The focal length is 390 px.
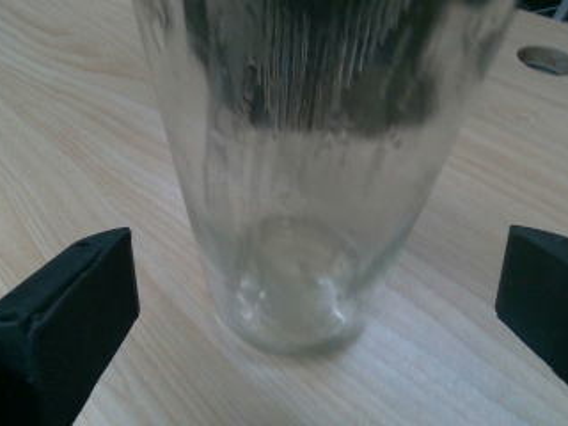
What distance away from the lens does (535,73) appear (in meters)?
0.320

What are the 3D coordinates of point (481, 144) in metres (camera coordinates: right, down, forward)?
(0.133, -0.046, 0.260)

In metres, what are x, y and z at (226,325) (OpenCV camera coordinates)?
(-0.026, 0.050, 0.172)

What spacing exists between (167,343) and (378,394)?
9.1cm

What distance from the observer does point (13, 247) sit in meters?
0.196

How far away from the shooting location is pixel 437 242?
207 millimetres

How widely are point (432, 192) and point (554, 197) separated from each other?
0.241ft

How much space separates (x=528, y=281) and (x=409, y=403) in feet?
0.327

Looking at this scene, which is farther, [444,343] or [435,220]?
[435,220]

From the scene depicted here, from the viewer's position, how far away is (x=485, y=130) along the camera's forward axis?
27.0 cm

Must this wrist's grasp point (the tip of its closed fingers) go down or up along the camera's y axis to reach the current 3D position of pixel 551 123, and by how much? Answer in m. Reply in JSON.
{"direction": "up", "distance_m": 0.071}

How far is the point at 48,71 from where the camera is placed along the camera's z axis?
29.9cm

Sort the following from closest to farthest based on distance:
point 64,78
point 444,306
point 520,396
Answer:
point 520,396
point 444,306
point 64,78

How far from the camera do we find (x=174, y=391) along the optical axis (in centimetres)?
15.5

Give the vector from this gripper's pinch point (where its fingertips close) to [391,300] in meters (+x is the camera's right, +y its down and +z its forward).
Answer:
(0.044, 0.035, 0.071)

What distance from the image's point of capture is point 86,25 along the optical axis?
34.7 centimetres

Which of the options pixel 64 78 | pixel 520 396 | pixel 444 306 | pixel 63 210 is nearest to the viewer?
pixel 520 396

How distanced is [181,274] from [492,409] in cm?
14.6

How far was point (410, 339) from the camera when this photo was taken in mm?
172

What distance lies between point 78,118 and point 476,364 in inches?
10.93

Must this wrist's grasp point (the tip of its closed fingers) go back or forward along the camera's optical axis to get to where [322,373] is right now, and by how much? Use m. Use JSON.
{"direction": "forward", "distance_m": 0.049}

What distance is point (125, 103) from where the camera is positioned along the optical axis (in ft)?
0.902

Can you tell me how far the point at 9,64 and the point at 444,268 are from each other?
0.353 metres

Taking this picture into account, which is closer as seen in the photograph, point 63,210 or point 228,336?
point 228,336

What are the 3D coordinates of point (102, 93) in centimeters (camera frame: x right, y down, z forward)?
(-13.5, -8.9, 28.2)

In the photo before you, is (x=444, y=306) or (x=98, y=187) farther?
(x=98, y=187)

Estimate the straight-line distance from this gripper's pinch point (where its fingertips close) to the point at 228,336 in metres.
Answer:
0.082
